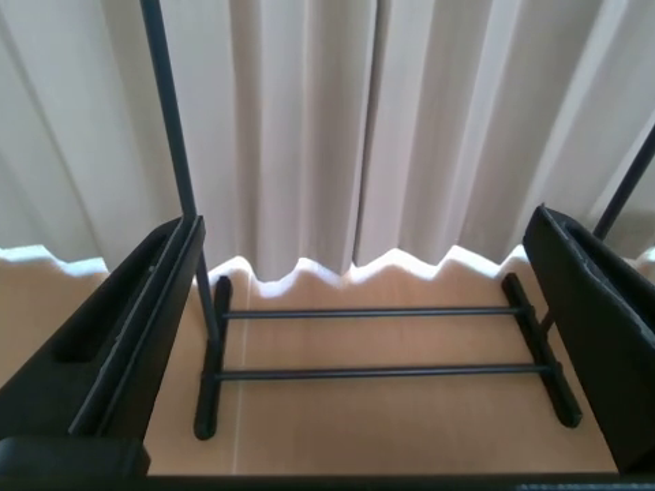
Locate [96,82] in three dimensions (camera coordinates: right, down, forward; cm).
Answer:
(-44.6, -31.5, 86.4)

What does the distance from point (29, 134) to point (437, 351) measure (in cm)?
102.6

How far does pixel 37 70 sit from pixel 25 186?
1.108ft

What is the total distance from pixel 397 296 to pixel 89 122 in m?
0.825

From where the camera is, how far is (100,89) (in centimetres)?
87.2

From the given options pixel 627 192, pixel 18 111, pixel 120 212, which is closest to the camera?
pixel 627 192

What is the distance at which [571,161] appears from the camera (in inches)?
41.55

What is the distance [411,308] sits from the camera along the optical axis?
1156 mm

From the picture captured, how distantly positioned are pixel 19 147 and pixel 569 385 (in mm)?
1323

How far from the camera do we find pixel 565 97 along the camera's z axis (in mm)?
917

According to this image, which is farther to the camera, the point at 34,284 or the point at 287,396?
the point at 34,284

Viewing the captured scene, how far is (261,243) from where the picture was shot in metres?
1.114

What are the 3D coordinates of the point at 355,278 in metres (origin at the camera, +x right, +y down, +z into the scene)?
(0.076, 0.091, 1.235)

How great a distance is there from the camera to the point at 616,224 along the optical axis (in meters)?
1.217

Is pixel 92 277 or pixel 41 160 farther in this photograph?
pixel 92 277

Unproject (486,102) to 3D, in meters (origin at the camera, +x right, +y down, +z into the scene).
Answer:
(0.341, -0.306, 0.957)

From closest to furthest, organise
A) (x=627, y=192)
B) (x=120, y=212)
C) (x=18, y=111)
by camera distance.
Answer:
1. (x=627, y=192)
2. (x=18, y=111)
3. (x=120, y=212)

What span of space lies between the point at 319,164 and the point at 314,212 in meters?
0.142

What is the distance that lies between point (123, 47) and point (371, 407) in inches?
33.99

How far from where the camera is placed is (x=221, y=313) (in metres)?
1.104

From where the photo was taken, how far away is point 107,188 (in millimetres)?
1025

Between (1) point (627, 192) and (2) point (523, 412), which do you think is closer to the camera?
(1) point (627, 192)

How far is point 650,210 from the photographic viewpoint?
1179 mm
